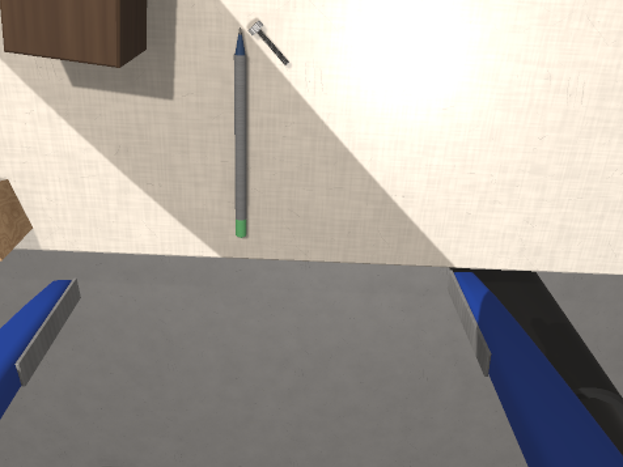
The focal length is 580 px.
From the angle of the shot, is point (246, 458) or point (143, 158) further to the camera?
point (246, 458)

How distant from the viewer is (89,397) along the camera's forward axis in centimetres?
161.1

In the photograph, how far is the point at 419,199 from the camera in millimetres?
415

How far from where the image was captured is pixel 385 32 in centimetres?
36.2

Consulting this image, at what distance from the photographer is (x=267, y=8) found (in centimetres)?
35.6

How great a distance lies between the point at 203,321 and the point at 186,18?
1.212 m

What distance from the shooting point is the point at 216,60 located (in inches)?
14.55

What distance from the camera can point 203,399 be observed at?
1619 mm

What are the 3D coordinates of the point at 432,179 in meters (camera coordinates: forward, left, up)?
(0.408, -0.085, 0.038)

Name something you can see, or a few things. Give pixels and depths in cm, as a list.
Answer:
- cube [75, 18]: 30.0 cm
- bolt [267, 41]: 35.8 cm
- pen [240, 136]: 38.4 cm

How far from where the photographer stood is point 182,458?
1723 mm

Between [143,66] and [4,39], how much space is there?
85 mm

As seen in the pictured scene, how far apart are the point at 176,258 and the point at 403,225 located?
1.067 metres

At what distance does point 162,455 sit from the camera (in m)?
1.717

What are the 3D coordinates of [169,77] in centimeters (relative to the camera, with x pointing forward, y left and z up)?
(37.4, 9.2, 10.1)

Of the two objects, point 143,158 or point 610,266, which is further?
point 610,266

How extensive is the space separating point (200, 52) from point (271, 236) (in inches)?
5.41
